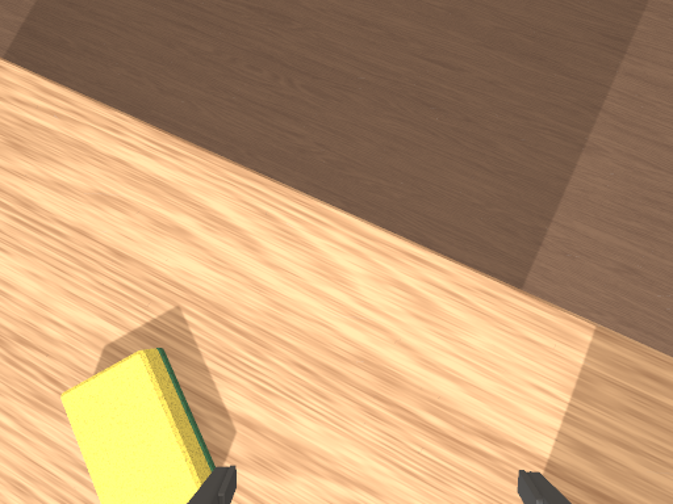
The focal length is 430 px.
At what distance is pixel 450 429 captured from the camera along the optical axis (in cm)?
24.2

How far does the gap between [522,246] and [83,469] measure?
42.48 inches

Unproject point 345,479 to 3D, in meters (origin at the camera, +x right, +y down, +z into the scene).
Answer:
(0.005, 0.129, 0.244)

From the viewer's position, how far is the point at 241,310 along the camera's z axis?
266 millimetres

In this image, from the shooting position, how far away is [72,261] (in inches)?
11.16

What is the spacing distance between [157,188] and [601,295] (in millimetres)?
1125

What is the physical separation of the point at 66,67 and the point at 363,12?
0.942 meters

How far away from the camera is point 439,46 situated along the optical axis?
1231 mm

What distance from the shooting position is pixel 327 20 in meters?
1.284

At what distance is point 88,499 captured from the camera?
0.850 feet

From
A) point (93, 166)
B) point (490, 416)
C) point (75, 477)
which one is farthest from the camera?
point (93, 166)

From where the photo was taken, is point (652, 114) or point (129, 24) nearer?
point (652, 114)

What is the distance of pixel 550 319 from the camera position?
0.802 feet

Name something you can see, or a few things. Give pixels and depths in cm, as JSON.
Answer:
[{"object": "sponge", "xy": [138, 432], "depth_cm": 23.7}]

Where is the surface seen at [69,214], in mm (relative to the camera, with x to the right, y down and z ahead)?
(-178, -25, 289)

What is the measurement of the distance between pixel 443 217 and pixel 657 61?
70.6 centimetres

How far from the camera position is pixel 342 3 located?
1.287 meters

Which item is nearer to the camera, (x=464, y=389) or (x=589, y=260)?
(x=464, y=389)
